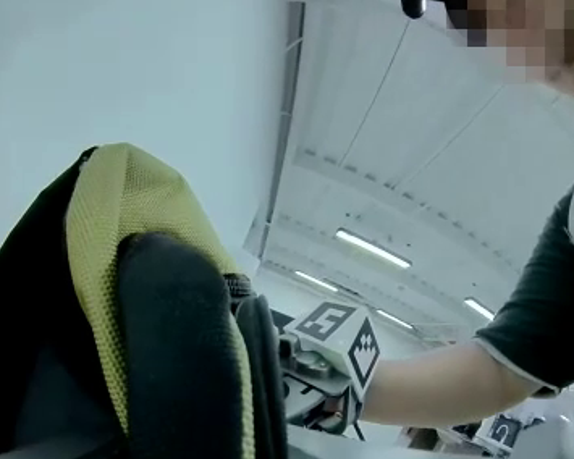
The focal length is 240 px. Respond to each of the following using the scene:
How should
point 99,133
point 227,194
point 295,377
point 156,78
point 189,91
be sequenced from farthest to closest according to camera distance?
point 227,194, point 189,91, point 156,78, point 99,133, point 295,377

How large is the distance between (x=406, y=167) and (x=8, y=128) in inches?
111.86

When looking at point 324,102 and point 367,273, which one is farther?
point 367,273

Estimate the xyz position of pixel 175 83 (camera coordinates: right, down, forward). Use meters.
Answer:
(-0.254, -0.398, 0.579)

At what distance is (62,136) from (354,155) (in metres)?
2.70

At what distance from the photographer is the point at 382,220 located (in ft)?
11.30

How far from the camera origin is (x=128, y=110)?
437 mm

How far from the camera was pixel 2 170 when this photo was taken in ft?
0.62

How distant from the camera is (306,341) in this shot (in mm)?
234

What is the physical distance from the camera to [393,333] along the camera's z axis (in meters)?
6.04

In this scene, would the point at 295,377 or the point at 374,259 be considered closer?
the point at 295,377

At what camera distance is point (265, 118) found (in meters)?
1.78

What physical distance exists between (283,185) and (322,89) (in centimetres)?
134.6

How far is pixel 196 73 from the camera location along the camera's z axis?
0.67 meters

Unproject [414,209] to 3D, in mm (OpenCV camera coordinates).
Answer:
(1436, -263, 2906)

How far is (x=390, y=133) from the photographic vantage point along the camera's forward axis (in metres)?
2.28

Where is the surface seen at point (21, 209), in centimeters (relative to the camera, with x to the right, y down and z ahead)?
(-37.3, -6.0, 22.8)

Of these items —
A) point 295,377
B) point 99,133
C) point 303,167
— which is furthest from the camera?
point 303,167

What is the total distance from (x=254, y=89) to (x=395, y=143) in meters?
1.54

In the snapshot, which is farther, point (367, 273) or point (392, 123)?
point (367, 273)

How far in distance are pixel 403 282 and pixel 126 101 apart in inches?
204.13

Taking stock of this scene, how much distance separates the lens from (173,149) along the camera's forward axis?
0.69m

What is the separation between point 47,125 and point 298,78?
6.307 feet
